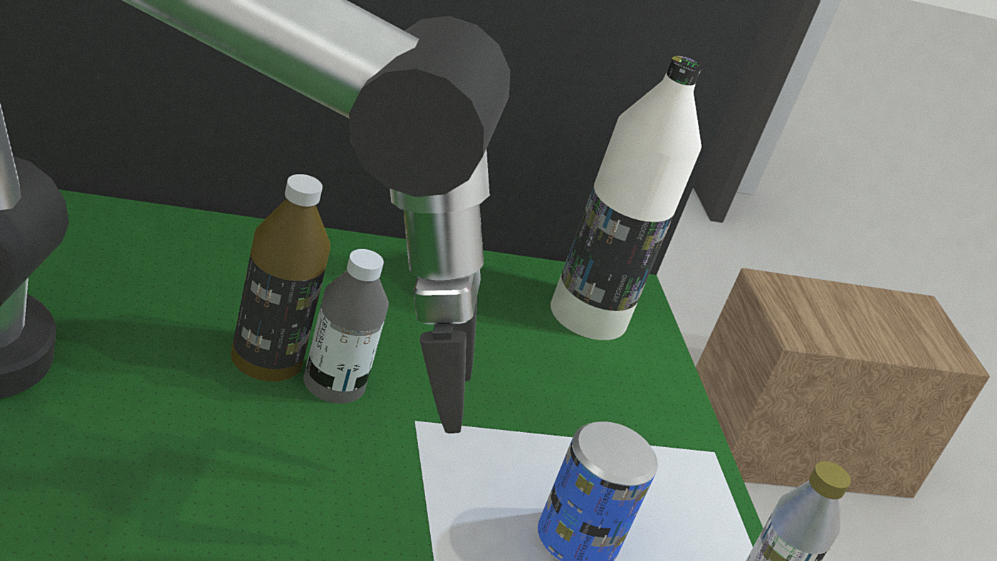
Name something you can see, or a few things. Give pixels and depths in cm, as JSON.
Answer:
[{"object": "can", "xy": [597, 493], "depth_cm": 102.8}]

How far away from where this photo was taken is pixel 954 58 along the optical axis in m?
5.40

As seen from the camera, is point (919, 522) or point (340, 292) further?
point (919, 522)

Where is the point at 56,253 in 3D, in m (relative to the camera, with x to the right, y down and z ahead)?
(-0.429, -0.026, 1.235)

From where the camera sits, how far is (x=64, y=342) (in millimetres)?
1136

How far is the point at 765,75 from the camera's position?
3395 millimetres

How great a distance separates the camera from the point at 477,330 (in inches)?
51.95

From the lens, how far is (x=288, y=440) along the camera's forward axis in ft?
3.65

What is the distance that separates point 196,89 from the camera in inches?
51.30

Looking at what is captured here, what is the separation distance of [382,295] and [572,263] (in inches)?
11.09

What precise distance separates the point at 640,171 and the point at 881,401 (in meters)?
1.55

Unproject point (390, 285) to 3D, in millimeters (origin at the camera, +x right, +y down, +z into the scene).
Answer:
(-114, 5, 1344)

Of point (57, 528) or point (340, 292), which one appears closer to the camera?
point (57, 528)

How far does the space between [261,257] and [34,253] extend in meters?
0.19

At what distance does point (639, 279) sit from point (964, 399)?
1.57 meters

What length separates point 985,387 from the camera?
3.28m

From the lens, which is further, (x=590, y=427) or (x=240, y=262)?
(x=240, y=262)

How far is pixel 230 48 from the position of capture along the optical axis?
2.893ft
